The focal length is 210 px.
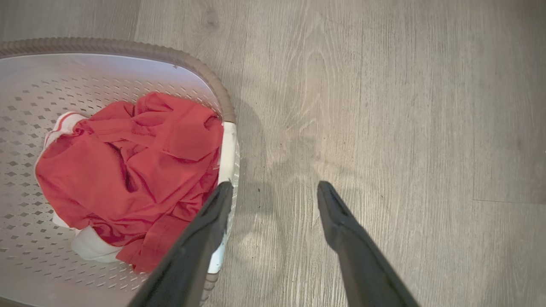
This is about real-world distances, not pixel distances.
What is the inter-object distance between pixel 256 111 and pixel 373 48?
0.228 meters

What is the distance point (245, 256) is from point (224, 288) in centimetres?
5.9

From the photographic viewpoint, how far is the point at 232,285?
318 mm

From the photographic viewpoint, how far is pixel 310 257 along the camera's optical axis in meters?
0.324

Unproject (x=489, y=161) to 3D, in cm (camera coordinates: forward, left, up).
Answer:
(33.0, -35.7, -1.6)

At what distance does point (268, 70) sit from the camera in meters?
0.353

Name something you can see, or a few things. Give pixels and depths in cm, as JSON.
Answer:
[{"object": "handle", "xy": [228, 149], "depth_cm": 17.1}]

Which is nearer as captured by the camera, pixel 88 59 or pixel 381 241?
pixel 88 59

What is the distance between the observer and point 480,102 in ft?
1.124

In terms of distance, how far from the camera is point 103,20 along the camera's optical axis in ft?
1.225

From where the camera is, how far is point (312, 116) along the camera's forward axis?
34.3cm

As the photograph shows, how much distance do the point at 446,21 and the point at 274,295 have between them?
0.553 meters

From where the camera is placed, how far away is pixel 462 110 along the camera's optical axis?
1.118 ft

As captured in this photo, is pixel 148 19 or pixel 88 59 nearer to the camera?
pixel 88 59

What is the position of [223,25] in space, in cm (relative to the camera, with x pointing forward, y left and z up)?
(36.3, 8.4, 22.0)

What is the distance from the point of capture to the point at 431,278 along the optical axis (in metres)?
0.318

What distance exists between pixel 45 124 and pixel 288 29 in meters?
0.383

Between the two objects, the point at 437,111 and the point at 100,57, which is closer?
the point at 100,57
